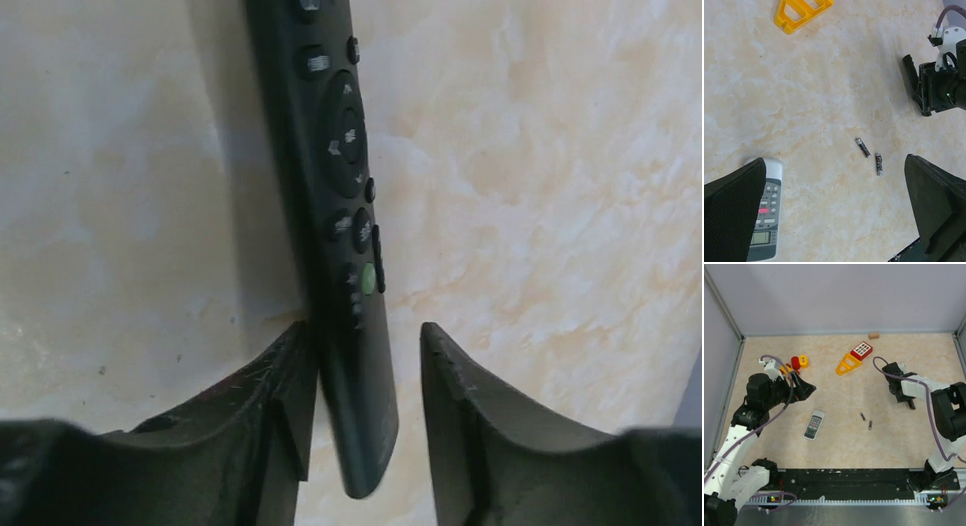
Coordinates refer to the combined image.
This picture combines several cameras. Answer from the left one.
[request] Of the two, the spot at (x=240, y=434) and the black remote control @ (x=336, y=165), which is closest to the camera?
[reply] spot at (x=240, y=434)
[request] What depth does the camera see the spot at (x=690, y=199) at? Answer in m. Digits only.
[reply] 0.240
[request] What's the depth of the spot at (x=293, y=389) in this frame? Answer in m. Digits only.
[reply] 0.106
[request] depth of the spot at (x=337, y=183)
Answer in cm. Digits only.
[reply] 11.6
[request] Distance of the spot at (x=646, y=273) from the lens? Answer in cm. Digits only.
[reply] 24.5
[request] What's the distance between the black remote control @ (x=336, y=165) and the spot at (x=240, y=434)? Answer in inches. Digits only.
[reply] 2.6
